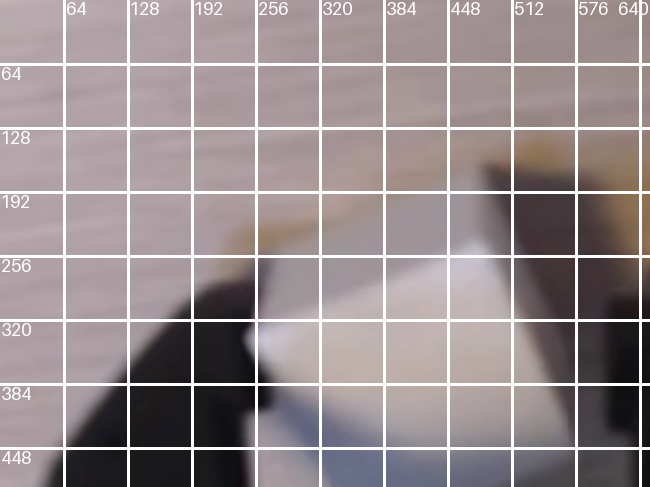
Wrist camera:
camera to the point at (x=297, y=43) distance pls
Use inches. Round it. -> about 4 inches
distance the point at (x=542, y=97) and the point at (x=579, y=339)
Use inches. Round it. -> about 1 inch
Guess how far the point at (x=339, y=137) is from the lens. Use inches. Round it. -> about 4 inches
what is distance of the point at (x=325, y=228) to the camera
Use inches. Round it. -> about 5 inches
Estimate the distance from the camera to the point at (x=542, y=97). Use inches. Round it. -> about 4 inches
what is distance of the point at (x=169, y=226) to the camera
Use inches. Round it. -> about 5 inches
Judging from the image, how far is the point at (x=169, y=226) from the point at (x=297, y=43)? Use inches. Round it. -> about 1 inch
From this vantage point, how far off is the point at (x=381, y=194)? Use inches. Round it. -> about 4 inches
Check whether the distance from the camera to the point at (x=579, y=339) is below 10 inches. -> yes
